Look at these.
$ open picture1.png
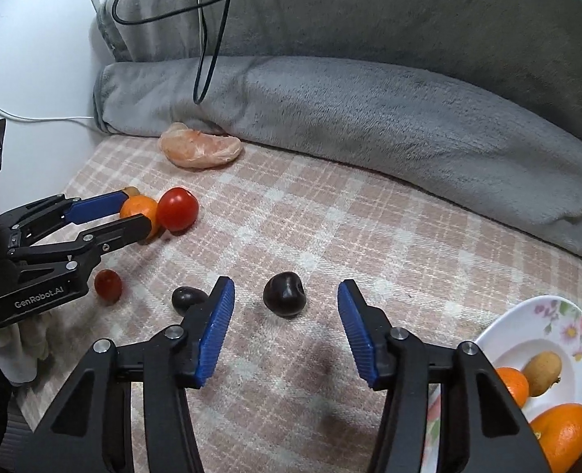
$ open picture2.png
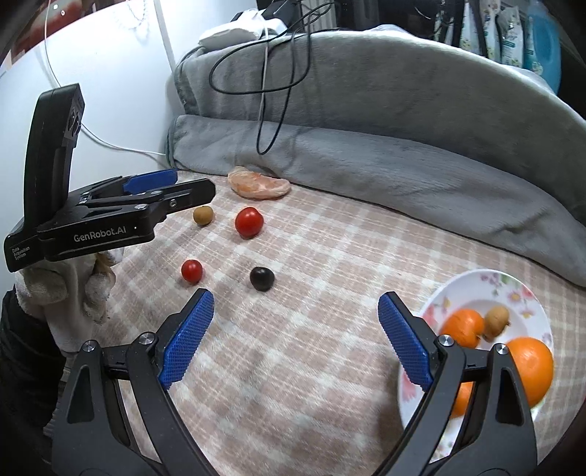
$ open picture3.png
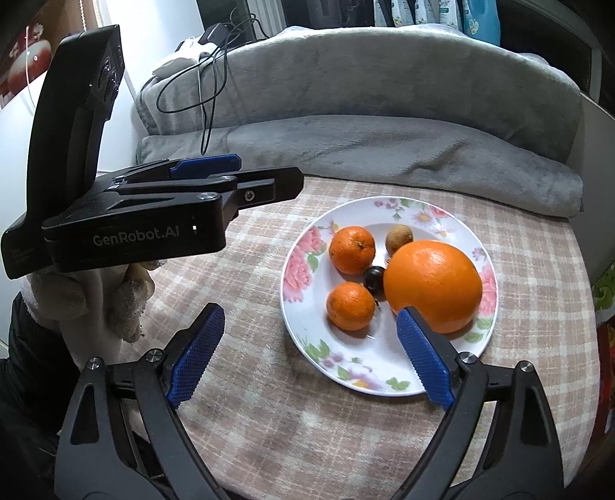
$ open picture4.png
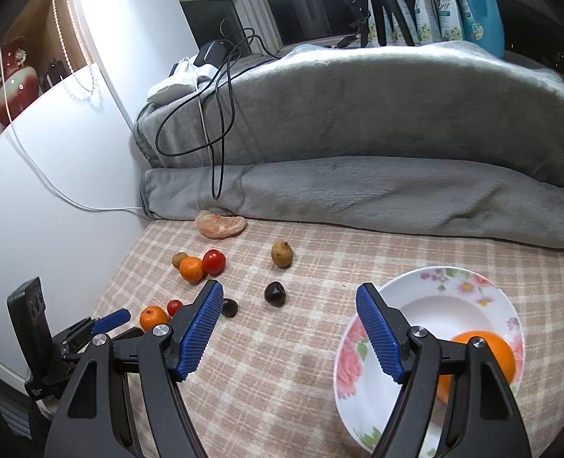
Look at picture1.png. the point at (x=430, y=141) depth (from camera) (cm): 14
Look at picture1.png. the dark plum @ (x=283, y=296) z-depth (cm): 13
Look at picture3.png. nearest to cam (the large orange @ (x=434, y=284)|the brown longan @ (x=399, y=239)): large orange
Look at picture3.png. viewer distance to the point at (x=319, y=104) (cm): 29
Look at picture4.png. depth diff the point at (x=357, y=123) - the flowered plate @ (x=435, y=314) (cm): 7
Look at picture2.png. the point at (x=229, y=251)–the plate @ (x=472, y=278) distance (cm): 25
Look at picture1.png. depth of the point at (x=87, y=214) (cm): 16
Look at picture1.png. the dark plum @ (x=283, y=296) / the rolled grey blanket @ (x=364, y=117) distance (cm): 13
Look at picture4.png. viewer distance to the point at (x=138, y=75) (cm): 36
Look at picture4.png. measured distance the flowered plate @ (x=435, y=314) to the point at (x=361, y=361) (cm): 8
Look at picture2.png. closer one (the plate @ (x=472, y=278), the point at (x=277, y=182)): plate @ (x=472, y=278)
